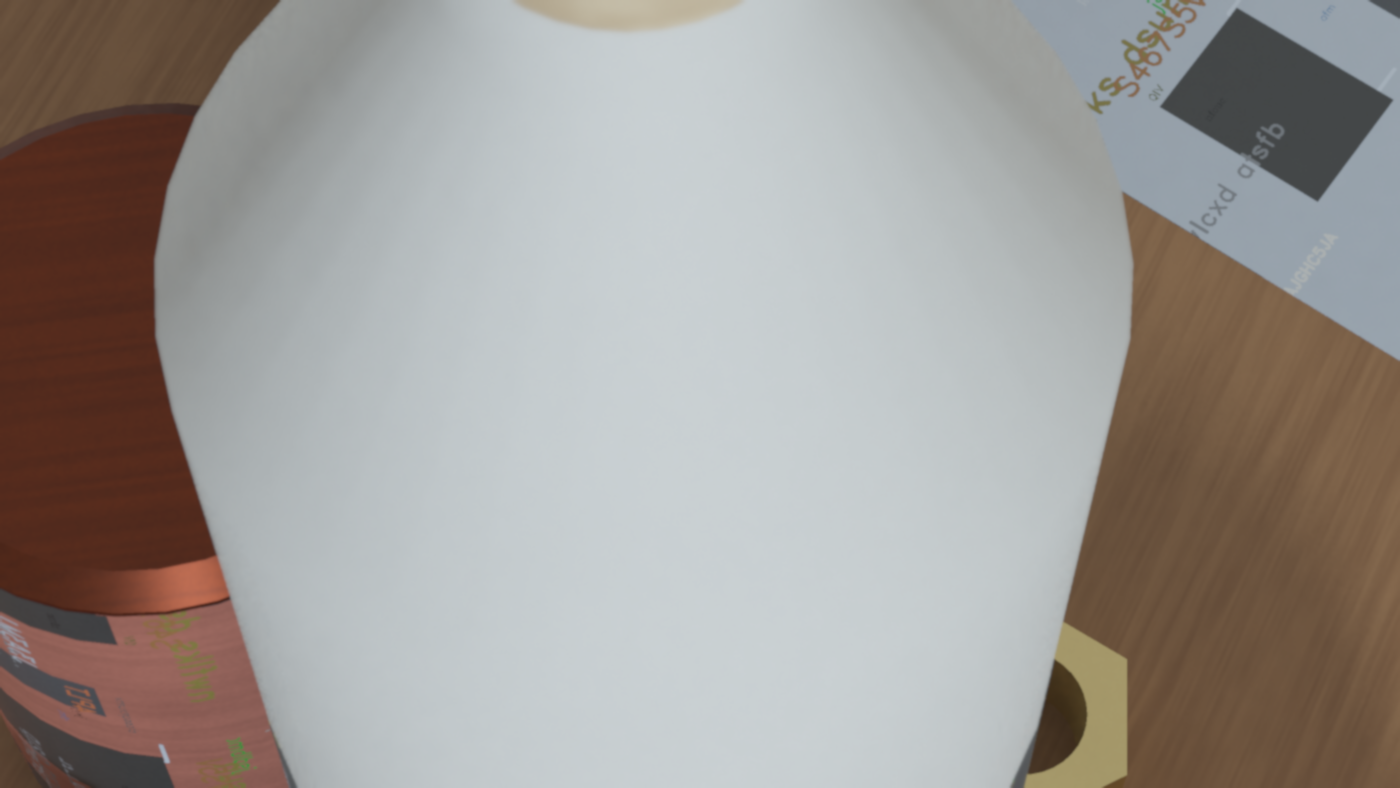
In this image, which is closer: the spot at pixel [1021, 738] or the spot at pixel [215, 593]? Answer in a sentence.
Answer:
Checking the spot at pixel [1021, 738] against the spot at pixel [215, 593], the one with less depth is the spot at pixel [1021, 738].
In this image, which is closer: the spot at pixel [263, 13] or the spot at pixel [53, 678]? Answer in a sentence.
Answer:
Checking the spot at pixel [263, 13] against the spot at pixel [53, 678], the one with less depth is the spot at pixel [53, 678].
In this image, which is closer: the spot at pixel [835, 745] or the spot at pixel [8, 614]? Answer in a sentence.
Answer:
Checking the spot at pixel [835, 745] against the spot at pixel [8, 614], the one with less depth is the spot at pixel [835, 745].
Checking: how far is the spot at pixel [310, 482] from my camera right now, in centimetres? Answer in a sentence.
Answer:
The spot at pixel [310, 482] appears at a camera distance of 29.5cm.
Now find how far the spot at pixel [53, 678] is from the spot at pixel [263, 13]. Report lengths in centimetres. Answer in a sentence.
Answer:
The real-world distance between the spot at pixel [263, 13] and the spot at pixel [53, 678] is approximately 17.2cm.
Work out how far the spot at pixel [835, 745] is from the spot at pixel [310, 482]. Report lengths in centimetres. Answer in a sentence.
Answer:
The 3D distance between the spot at pixel [835, 745] and the spot at pixel [310, 482] comes to 5.4cm.
The spot at pixel [215, 593] to the spot at pixel [1021, 738], how far, in centimetres? Answer in a sentence.
Answer:
A string stretched from the spot at pixel [215, 593] to the spot at pixel [1021, 738] would measure 12.0cm.
